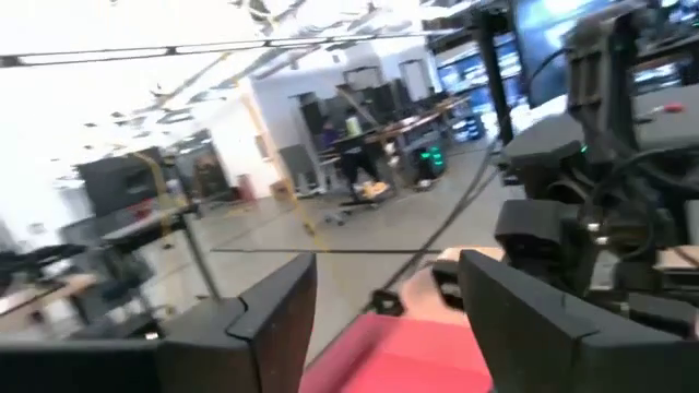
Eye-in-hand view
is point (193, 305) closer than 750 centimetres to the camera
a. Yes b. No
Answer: a
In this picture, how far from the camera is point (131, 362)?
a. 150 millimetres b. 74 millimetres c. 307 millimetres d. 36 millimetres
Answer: d
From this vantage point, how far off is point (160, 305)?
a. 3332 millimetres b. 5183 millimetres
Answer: a
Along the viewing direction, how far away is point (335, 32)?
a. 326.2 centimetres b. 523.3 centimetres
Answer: b
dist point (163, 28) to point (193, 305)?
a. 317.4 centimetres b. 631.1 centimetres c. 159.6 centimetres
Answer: a
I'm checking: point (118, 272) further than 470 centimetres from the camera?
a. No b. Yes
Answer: a
